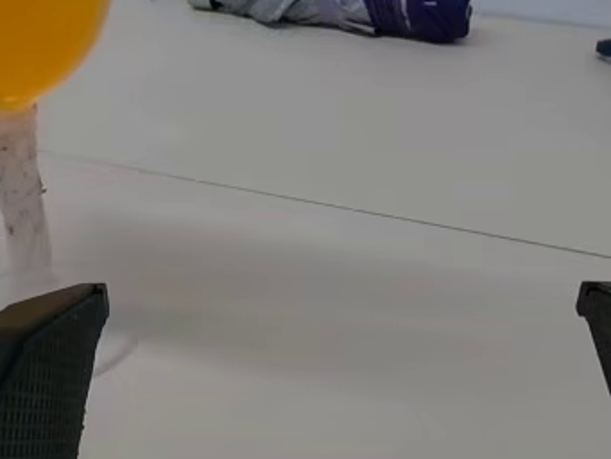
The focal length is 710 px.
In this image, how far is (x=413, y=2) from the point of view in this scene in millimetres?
538

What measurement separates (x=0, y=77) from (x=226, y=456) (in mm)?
119

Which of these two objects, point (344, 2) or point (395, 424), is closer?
point (395, 424)

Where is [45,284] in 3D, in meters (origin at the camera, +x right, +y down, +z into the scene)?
(-0.087, 0.018, 0.233)

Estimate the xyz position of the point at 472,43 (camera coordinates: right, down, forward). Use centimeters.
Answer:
(13.0, -14.5, 55.6)

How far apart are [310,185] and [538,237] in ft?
0.345

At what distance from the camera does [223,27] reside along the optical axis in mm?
560

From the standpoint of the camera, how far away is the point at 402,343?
24.1cm

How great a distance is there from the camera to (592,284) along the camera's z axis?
0.105 metres

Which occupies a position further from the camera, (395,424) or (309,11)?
(309,11)

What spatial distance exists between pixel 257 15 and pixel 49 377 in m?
0.530

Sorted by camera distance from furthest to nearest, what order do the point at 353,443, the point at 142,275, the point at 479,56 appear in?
the point at 479,56 → the point at 142,275 → the point at 353,443

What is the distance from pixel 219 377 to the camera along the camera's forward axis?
22.0 cm

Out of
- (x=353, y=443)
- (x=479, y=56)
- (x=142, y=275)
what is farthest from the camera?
(x=479, y=56)

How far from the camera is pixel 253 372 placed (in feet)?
0.734

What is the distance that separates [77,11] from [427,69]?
349 mm

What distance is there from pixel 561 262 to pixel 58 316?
0.816 feet

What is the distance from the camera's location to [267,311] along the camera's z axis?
25.2 cm

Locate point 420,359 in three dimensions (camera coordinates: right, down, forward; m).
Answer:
(0.038, 0.043, 0.234)

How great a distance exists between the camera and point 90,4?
189 mm

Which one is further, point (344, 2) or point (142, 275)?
point (344, 2)

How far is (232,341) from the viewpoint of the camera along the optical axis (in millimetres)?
236

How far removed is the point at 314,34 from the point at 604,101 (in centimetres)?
22.0
